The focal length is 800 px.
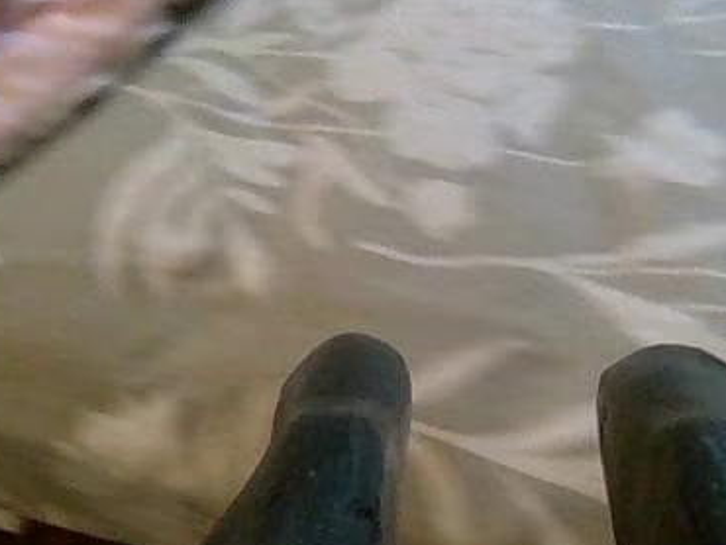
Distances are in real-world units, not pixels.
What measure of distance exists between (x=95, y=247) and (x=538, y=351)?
0.612ft

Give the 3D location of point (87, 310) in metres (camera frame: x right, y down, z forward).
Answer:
(-0.111, 0.016, 0.331)

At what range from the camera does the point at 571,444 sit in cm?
27.6

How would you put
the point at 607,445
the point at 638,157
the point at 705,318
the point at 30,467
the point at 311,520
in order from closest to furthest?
the point at 311,520 < the point at 607,445 < the point at 705,318 < the point at 638,157 < the point at 30,467

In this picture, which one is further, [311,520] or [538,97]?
[538,97]

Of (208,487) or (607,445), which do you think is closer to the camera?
(607,445)

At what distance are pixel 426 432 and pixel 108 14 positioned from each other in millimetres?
237

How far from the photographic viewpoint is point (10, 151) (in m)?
0.359

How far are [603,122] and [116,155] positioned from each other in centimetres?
20.9

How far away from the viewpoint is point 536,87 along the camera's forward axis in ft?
1.124

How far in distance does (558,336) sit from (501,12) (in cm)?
16.2

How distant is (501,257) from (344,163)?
3.14 inches

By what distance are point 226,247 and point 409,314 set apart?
8.1 cm

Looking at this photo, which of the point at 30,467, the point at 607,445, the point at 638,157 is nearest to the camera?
the point at 607,445

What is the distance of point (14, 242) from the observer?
0.345 m

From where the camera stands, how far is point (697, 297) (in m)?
0.286

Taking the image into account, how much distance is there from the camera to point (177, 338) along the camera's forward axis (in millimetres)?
321

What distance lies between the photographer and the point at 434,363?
296mm

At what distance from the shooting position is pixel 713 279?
28.8cm

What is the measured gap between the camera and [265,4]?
0.386 meters

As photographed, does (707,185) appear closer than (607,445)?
No

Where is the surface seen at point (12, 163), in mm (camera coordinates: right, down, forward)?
(-150, -46, 361)

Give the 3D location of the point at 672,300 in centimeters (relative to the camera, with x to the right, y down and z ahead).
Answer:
(11.7, 1.1, 28.7)
